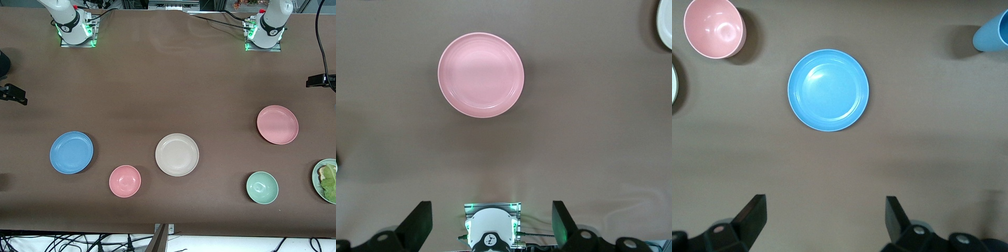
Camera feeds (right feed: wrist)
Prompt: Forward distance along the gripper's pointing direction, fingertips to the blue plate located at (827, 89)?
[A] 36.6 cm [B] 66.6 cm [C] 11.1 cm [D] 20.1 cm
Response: [A]

